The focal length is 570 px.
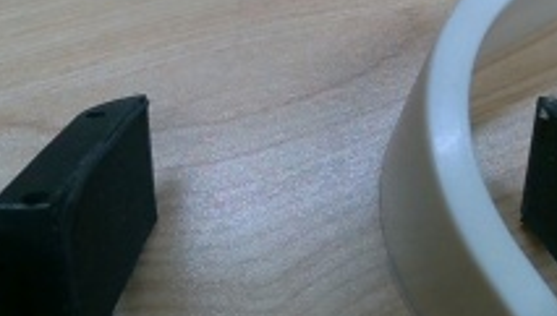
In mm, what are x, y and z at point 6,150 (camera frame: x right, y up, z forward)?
(-53, 2, 111)

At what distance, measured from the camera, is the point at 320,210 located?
4.18 inches

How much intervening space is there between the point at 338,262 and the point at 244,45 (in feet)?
0.165

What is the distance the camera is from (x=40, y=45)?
122mm

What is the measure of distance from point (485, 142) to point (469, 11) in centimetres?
3.9

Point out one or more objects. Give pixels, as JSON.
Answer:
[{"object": "white ring", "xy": [453, 144]}]

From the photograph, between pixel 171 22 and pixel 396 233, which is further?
pixel 171 22

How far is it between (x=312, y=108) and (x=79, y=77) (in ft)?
0.161

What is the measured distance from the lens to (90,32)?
12.3cm

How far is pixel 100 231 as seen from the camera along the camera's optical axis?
2.87 inches

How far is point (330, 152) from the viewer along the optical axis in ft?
0.364

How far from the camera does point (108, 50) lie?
12.1 cm

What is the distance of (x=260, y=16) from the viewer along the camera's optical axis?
0.125 metres

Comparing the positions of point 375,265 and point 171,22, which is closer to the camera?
point 375,265

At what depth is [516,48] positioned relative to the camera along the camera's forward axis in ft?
0.397

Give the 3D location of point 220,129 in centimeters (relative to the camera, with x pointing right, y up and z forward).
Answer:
(-1.1, 0.6, 11.3)

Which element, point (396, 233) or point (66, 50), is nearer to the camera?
point (396, 233)
